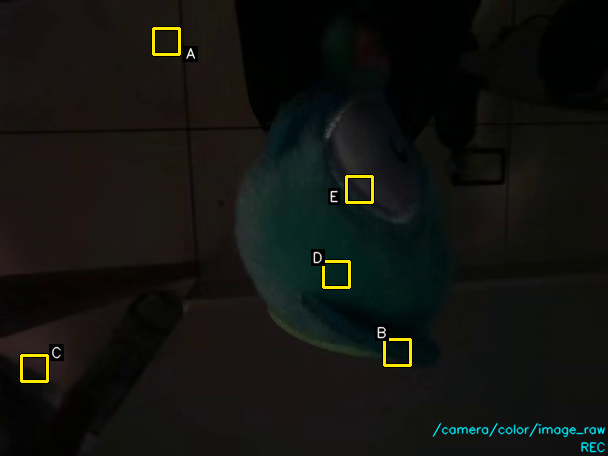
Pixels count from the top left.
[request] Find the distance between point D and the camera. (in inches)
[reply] Depth: 2.7 inches.
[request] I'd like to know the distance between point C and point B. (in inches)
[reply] It's about 31.2 inches.
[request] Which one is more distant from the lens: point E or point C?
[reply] My answer is point C.
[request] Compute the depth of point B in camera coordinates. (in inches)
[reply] Around 3.0 inches.
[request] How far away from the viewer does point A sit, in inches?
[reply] Roughly 23.5 inches from the viewpoint.
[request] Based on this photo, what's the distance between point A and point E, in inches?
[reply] It's about 25.7 inches.
